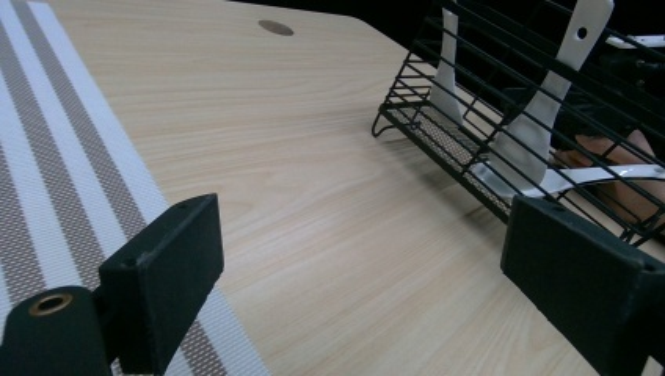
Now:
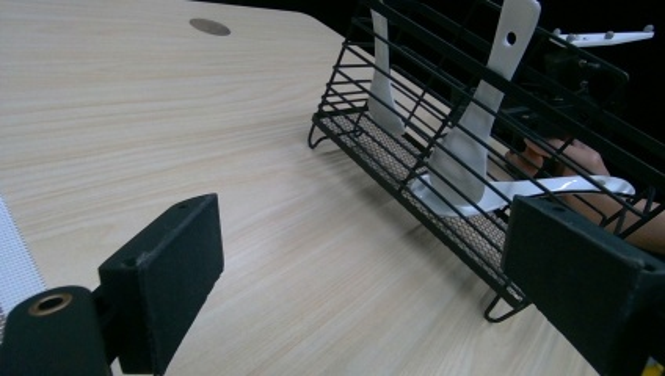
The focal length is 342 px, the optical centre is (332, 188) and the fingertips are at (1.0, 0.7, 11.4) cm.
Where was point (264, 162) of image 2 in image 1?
[336, 145]
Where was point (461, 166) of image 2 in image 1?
[526, 151]
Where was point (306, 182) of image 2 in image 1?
[373, 165]
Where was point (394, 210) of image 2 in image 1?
[452, 195]
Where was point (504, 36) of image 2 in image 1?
[575, 31]
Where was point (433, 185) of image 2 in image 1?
[496, 168]
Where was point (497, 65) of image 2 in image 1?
[566, 57]
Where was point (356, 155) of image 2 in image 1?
[421, 142]
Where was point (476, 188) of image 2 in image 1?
[538, 172]
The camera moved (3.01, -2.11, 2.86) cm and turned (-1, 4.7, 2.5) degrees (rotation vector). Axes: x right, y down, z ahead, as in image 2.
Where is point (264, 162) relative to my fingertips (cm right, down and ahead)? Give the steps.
Same point in image 1: (336, 145)
Lens distortion: small
Without the rotation = (336, 145) rotated by (1, -4.7, -2.5) degrees = (306, 139)
Shift in x = 306 − 264 = 42 px
Pixels from centre = 306 − 332 = -26 px
Depth = (focal length × move right − pixels from centre × move ahead) ÷ shift = (342 × 3.01 − (-26) × 2.86) ÷ 42 = (1029.42 − (-74.36)) ÷ 42 = 1103.78 ÷ 42 = 26.3 cm
Right of the camera = (x − centre x) × depth ÷ focal length = (264 − 332) × 26.3 ÷ 342 = -5.2 cm
Down from the camera = (y − centre y) × depth ÷ focal length = (162 − 188) × 26.3 ÷ 342 = -2.0 cm
Offset = (right, down, depth) − fingertips = (-5.2, -2.0, 26.3) − (1.0, 0.7, 11.4) = (-6.2, -2.7, 14.9) cm
Between the fingers? no
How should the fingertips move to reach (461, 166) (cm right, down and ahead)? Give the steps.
Same point in image 1: (526, 151)
Lens distortion: small
Without the rotation = (526, 151) rotated by (1, -4.7, -2.5) degrees = (489, 139)
Shift in x = 489 − 461 = 28 px
Pixels from centre = 489 − 332 = 157 px
Depth = (focal length × move right − pixels from centre × move ahead) ÷ shift = (342 × 3.01 − 157 × 2.86) ÷ 28 = (1029.42 − 449.02) ÷ 28 = 580.4 ÷ 28 = 20.7 cm
Right of the camera = (x − centre x) × depth ÷ focal length = (461 − 332) × 20.7 ÷ 342 = 7.8 cm
Down from the camera = (y − centre y) × depth ÷ focal length = (166 − 188) × 20.7 ÷ 342 = -1.3 cm
Offset = (right, down, depth) − fingertips = (7.8, -1.3, 20.7) − (1.0, 0.7, 11.4) = (6.8, -2.0, 9.3) cm
Between the fingers? no
